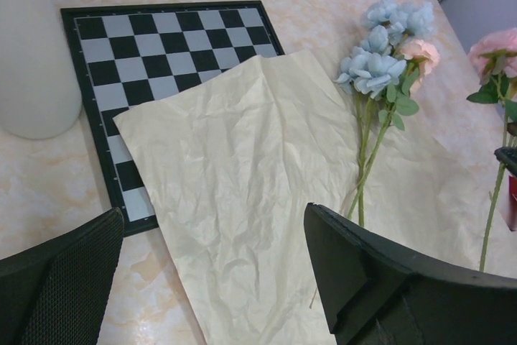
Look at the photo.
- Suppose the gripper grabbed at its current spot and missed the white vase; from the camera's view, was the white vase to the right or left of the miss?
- left
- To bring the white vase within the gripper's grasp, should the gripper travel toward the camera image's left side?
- yes
